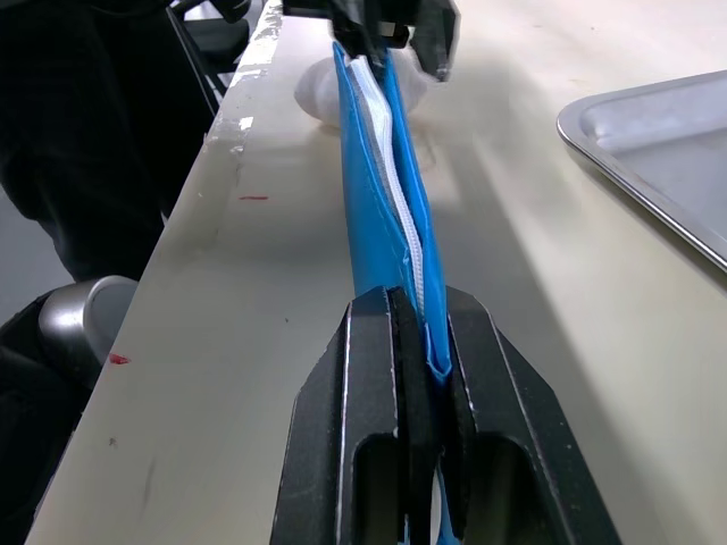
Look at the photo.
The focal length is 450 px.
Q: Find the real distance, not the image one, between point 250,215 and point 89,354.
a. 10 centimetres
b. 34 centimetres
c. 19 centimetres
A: c
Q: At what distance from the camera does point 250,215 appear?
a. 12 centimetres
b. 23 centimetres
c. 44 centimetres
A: b
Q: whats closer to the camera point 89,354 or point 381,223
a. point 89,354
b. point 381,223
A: b
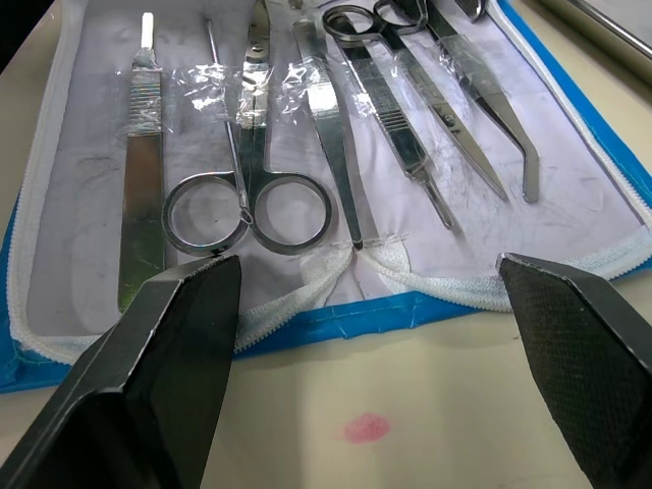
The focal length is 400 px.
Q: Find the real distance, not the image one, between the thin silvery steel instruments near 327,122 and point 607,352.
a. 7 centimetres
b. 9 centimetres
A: b
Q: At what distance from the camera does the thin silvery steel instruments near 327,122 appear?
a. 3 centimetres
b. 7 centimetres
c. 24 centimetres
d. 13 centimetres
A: d
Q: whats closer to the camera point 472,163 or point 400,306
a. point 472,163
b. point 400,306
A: b
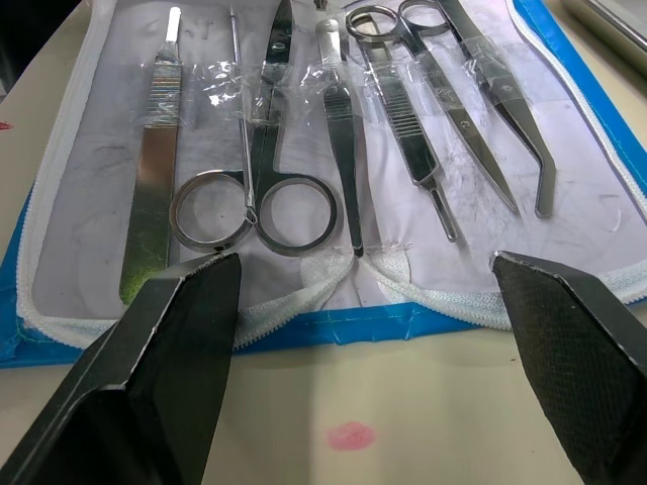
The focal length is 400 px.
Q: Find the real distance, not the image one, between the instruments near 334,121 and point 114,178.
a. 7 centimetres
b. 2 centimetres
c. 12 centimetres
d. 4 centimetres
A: a
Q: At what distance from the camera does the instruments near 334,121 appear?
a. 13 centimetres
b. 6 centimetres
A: a
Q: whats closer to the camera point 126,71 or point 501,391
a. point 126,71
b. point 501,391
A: b
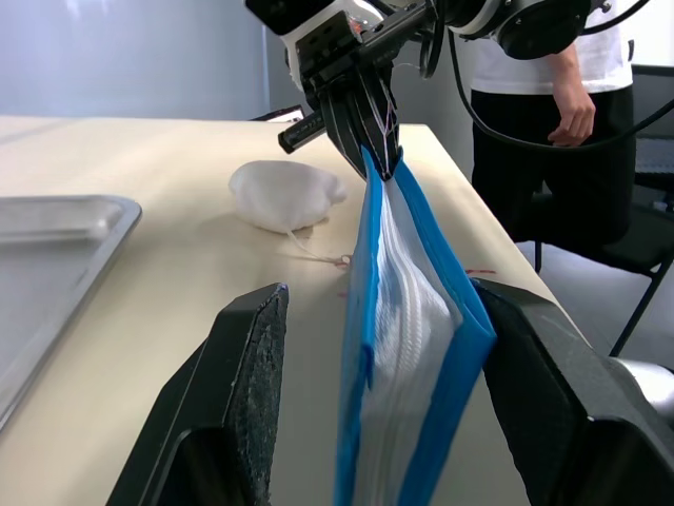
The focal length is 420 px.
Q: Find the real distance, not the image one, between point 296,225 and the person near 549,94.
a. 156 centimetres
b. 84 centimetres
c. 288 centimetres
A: b
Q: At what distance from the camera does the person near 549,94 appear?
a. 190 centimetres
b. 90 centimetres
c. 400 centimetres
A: b
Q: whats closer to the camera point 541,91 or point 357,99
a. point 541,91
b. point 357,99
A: b
